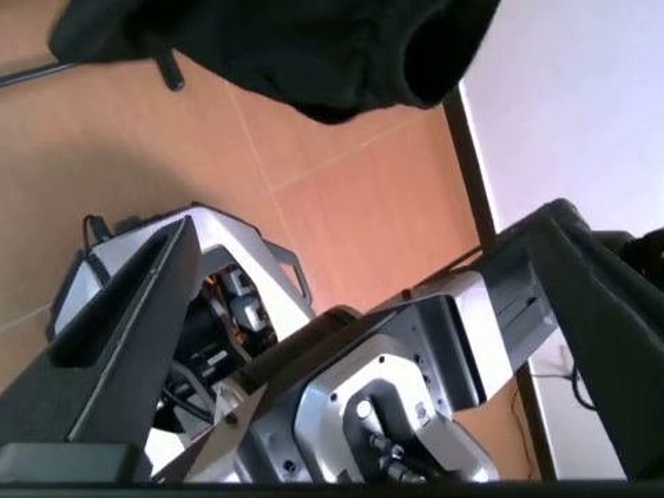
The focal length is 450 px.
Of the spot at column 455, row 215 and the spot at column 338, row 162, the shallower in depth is the spot at column 338, row 162.
